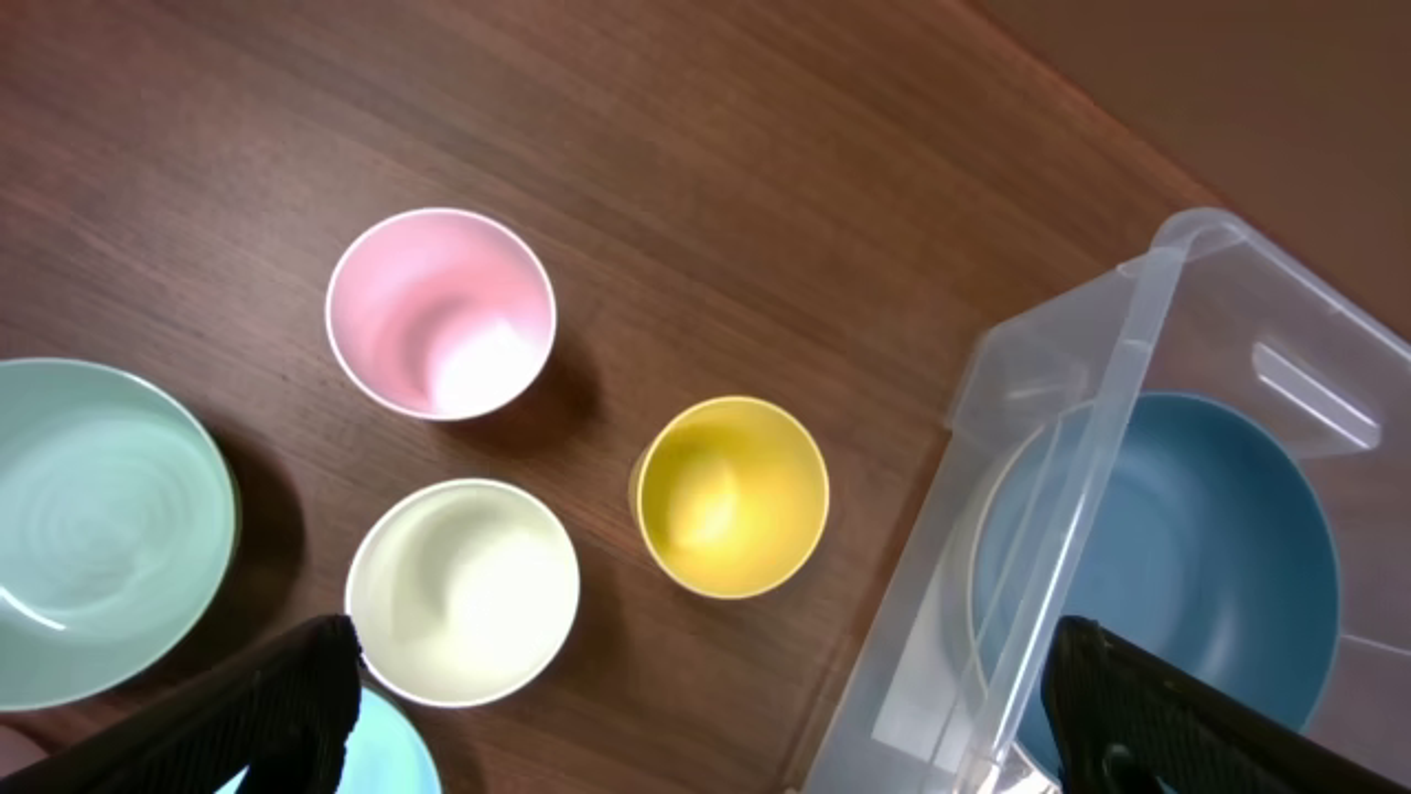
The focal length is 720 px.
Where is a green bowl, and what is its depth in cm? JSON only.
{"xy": [115, 477], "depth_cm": 29.1}
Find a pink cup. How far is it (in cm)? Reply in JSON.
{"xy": [437, 312], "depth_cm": 32.8}
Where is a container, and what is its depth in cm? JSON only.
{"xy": [1213, 320], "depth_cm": 32.8}
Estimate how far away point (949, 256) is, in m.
0.411
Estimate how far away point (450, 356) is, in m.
0.331
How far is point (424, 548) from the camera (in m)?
0.313
